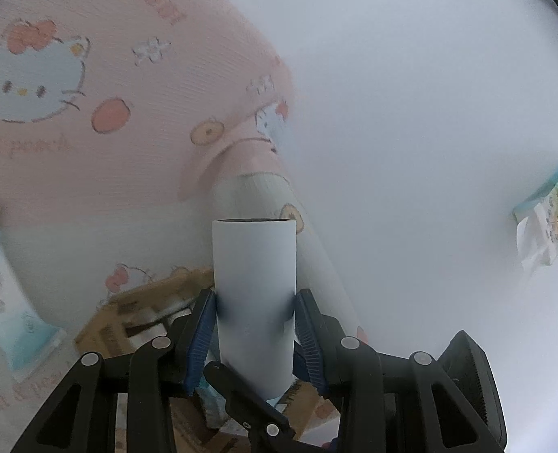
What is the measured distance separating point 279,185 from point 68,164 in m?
0.399

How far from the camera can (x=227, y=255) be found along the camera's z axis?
11.2cm

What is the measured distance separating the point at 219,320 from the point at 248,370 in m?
0.031

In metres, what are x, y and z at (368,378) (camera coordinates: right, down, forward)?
(0.028, 0.046, 0.062)

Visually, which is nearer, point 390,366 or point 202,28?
point 390,366

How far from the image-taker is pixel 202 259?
48.7cm

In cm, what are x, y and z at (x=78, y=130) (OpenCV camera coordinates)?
(-32.8, -16.6, 29.1)

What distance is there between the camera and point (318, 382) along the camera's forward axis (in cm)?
7.1

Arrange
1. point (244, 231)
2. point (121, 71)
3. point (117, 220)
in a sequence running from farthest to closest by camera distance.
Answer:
point (117, 220)
point (121, 71)
point (244, 231)

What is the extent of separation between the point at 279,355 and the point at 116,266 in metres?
0.373

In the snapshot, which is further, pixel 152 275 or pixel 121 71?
pixel 152 275

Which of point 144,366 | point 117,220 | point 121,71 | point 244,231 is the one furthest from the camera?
point 117,220

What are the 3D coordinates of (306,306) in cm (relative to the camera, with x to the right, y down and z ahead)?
(1.3, 3.5, 10.6)

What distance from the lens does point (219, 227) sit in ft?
0.372

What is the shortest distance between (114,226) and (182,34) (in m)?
0.365

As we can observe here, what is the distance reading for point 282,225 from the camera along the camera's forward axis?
0.113 meters

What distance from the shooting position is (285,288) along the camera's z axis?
11.6 centimetres

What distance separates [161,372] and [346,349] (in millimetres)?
63

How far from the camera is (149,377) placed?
0.057m

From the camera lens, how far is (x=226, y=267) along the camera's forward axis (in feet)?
0.368

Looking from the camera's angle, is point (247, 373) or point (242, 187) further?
point (242, 187)

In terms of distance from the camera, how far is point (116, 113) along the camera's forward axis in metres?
0.311

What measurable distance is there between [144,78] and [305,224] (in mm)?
392
